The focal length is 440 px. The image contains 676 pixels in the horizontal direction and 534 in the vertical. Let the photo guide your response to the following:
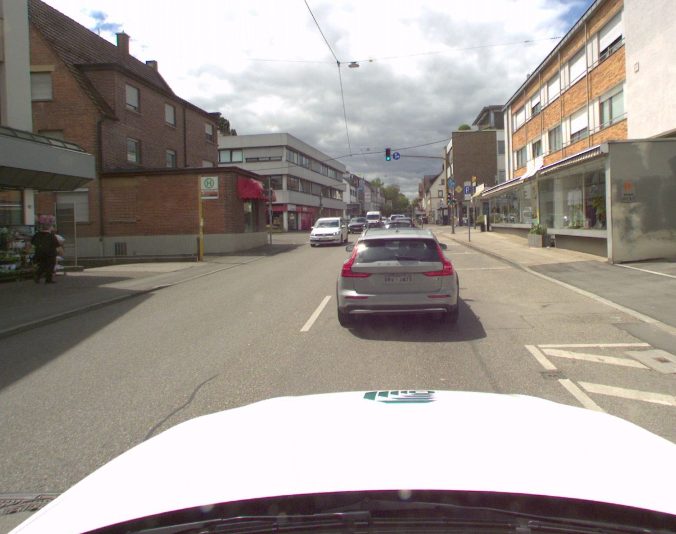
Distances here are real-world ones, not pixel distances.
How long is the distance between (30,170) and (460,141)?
43.1 metres

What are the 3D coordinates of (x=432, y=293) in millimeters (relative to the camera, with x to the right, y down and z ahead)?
(1320, 346, 5864)

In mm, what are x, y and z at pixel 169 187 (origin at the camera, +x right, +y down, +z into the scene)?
(-8199, -3996, 22696)

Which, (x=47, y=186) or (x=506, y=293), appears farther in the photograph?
(x=47, y=186)

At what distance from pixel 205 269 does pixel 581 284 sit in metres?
12.0

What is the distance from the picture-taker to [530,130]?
1046 inches

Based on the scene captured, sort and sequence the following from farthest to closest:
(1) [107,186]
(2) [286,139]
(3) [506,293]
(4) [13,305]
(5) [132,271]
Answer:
(2) [286,139], (1) [107,186], (5) [132,271], (4) [13,305], (3) [506,293]

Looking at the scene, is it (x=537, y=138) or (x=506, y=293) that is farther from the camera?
(x=537, y=138)

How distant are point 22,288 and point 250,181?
12775mm

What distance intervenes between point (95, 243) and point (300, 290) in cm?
1735

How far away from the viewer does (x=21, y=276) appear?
12.9 m

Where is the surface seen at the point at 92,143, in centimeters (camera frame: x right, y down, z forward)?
(-1210, -621, 2316)

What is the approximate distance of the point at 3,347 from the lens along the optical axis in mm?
7083

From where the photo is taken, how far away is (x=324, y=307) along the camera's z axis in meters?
8.35

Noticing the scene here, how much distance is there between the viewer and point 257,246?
25.6 metres

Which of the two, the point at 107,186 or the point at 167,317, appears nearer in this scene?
the point at 167,317

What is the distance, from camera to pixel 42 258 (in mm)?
12411

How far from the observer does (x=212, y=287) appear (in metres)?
11.8

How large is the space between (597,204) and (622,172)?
285 cm

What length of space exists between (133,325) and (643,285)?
31.4ft

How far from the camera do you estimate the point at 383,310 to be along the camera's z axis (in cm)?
597

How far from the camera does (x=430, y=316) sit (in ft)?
21.7

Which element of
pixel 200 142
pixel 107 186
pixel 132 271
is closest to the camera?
pixel 132 271
